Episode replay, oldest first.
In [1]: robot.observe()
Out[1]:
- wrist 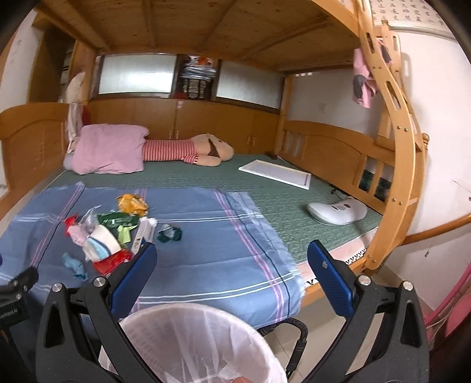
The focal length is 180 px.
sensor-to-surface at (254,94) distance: 5.4 ft.
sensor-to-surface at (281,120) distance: 5.8 ft.
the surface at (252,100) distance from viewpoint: 5.5 ft.
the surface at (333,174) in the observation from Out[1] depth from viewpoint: 4.0 ft.
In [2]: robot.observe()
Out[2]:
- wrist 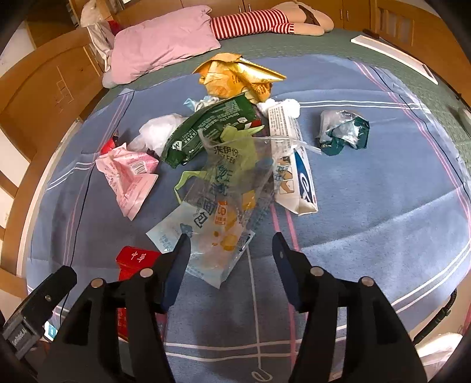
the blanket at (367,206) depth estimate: 0.5 ft.
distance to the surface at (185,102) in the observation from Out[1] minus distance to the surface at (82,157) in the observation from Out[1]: 2.1 ft.
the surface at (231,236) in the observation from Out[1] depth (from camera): 1.9 ft.
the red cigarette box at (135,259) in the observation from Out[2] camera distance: 0.5 ft.
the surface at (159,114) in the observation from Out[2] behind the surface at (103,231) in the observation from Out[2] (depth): 0.4 ft.
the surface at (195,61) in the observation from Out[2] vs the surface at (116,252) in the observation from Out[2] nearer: The surface at (116,252) in the observation from Out[2].
